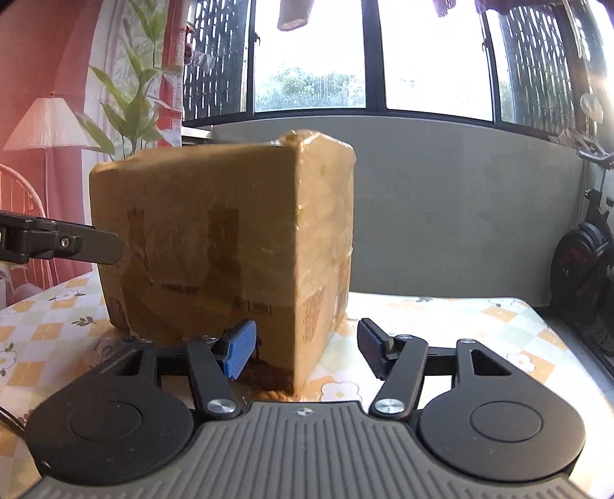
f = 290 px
In this picture, how far from the camera is the surface at (71, 139)? (in centimeters) Number only. 46.1
What distance is the surface at (347, 205) from the camera at? (in centimeters) Number only. 32.3
Give the depth of the surface at (101, 141) relative to the camera. (in centimeters) Number only. 55.0
Who's closer to the camera, the surface at (395, 44) or the surface at (196, 37)? surface at (395, 44)
Where along the depth axis is the surface at (506, 126), counting from the camera? (in centimeters) Number only. 121.2
